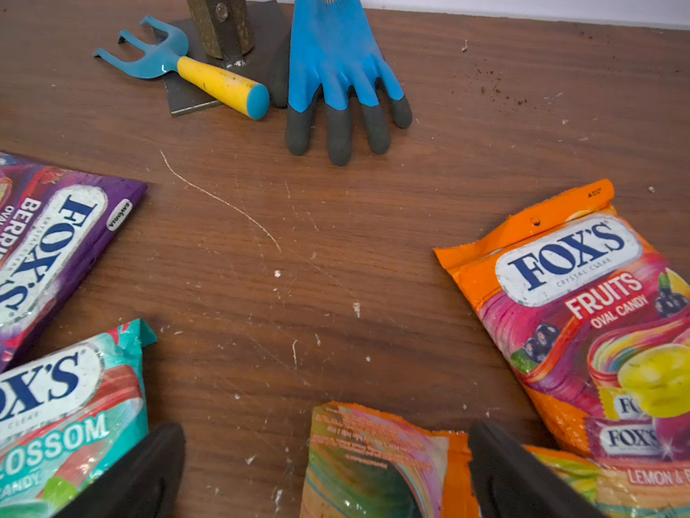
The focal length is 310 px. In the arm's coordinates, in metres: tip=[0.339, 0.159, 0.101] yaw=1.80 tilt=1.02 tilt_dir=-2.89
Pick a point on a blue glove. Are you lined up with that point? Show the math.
Blue glove: at (340, 68)
Going straight down, the gripper lands at: (318, 452)
Offset right in the image ≈ 0.021 m
Offset up in the image ≈ 0.278 m
Image right, in the arm's axes = (cos(yaw), sin(yaw)) = (cos(1.80), sin(1.80)) = (-0.227, 0.974)
Image up, in the arm's axes = (-sin(yaw), cos(yaw)) = (-0.974, -0.227)
Move = offset right × image right + offset up × image up = 0.021 × (-0.227, 0.974) + 0.278 × (-0.974, -0.227) = (-0.276, -0.043) m
New position = tip + move = (0.339, 0.159) + (-0.276, -0.043) = (0.063, 0.116) m
Distance to move = √((-0.276)² + (-0.043)²) = 0.279 m
Lined up (within 0.02 m)? 0.279 ≥ 0.02, so no
